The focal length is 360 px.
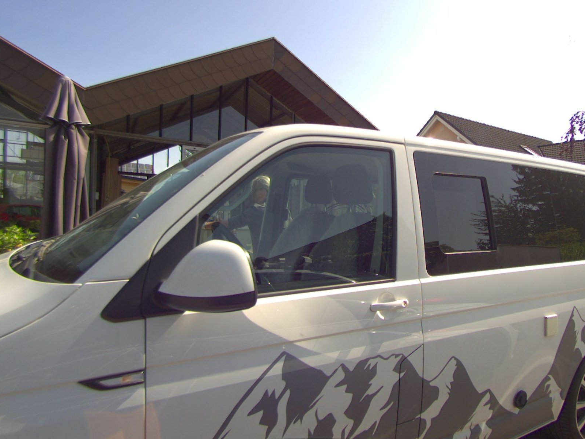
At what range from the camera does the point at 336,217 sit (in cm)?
200

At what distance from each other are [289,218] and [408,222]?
1.43 m

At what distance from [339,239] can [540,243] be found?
1238 mm

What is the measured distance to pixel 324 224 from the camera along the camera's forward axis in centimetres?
183

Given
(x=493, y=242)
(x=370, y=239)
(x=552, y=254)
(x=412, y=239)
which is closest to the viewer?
(x=412, y=239)

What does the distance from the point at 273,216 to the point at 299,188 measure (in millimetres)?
1562

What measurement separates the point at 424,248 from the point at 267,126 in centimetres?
85

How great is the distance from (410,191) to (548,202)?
4.38 feet

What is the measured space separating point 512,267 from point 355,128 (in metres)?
1.23

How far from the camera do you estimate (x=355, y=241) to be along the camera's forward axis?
174 centimetres

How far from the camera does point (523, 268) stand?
196cm

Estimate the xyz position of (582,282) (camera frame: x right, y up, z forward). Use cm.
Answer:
(186, -39, 219)

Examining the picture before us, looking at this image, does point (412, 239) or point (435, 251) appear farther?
point (435, 251)

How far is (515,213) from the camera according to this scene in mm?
2186

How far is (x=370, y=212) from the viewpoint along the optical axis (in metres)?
1.64

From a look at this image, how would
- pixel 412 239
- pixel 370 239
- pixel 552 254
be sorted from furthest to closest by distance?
pixel 552 254, pixel 370 239, pixel 412 239

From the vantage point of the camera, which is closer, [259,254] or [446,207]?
[446,207]

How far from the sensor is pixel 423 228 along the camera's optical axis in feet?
5.33

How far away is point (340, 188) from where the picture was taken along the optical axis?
166 centimetres

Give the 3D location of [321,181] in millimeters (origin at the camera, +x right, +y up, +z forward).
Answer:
(126, 154, 1519)

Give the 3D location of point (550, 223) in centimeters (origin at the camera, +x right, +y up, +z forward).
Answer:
(154, -2, 204)

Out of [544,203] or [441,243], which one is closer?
[441,243]

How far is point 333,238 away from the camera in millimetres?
1932
